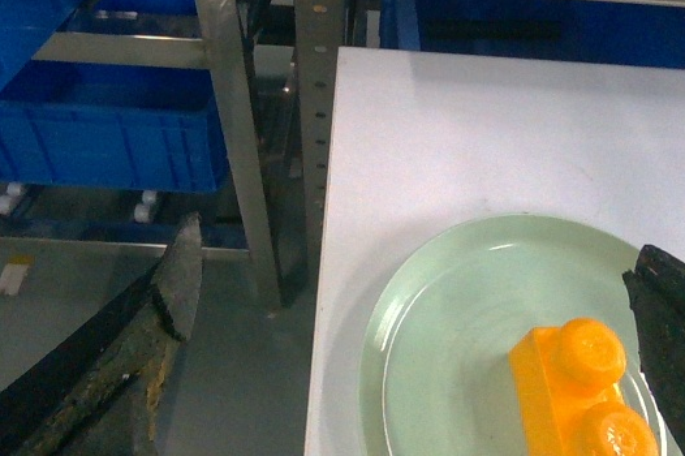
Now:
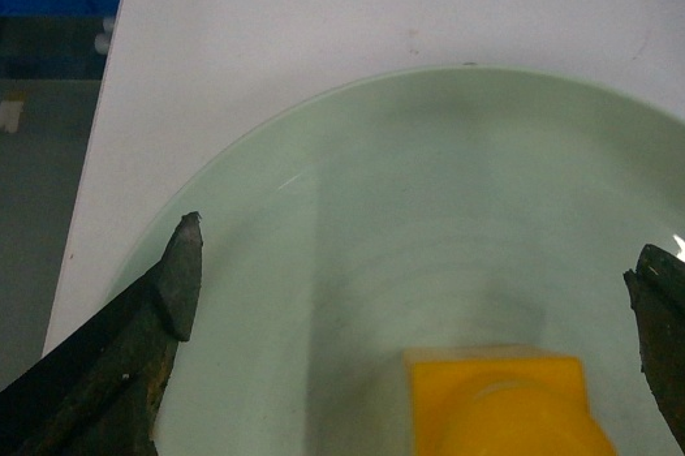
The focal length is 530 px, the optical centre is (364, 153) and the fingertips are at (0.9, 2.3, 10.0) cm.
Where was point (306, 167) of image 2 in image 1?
[448, 265]
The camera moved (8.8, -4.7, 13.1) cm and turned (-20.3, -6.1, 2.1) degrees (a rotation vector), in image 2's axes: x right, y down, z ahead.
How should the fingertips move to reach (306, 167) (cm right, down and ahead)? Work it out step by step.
Same point in image 1: (448, 265)
Lens distortion: small
With the camera's turn undone = (448, 265) rotated by (20.3, 6.1, -2.1) degrees = (507, 71)
Disparity in x = 507 - 306 = 201 px
Pixels from centre = 507 - 364 = 143 px
Depth = (focal length × move right - pixels from centre × move ahead) / disparity = (530 × 8.8 - 143 × 13.1) / 201 = (4664 - 1873.3) / 201 = 2790.7 / 201 = 13.9 cm
Right of the camera = (x - centre x) × depth / focal length = (306 - 364) × 13.9 / 530 = -1.5 cm
Down from the camera = (y - centre y) × depth / focal length = (167 - 153) × 13.9 / 530 = 0.4 cm
From the fingertips = (right, down, depth) - fingertips = (-1.5, 0.4, 13.9) - (0.9, 2.3, 10.0) = (-2.4, -1.9, 3.9) cm
If I closed now, would that point be between the fingertips? no
